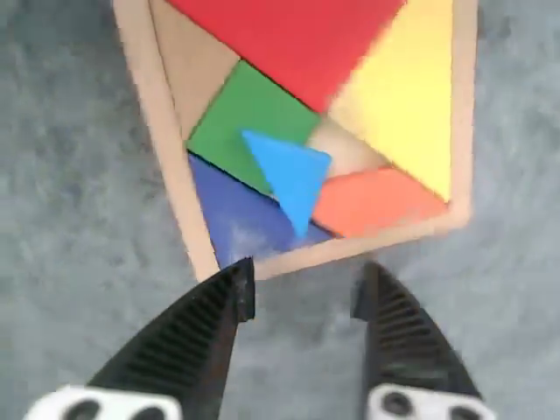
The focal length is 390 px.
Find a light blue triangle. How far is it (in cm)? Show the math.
Position in the image: (290, 171)
Opposite edges: (269, 185), (327, 154)
Size in the image = √((327 - 269)² + (185 - 154)²) = 66 px
Actual size ≈ 2.4 cm
Depth = focal length · actual size / size in the image = 390 · 2.4 / 66 = 14.2 cm
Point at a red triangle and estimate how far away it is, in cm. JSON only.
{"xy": [298, 34], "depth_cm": 13.4}
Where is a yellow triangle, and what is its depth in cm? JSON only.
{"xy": [412, 114], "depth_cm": 15.4}
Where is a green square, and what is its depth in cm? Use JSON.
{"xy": [241, 122], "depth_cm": 14.0}
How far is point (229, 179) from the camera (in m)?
0.15
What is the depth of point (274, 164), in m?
0.14
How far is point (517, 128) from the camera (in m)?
0.17
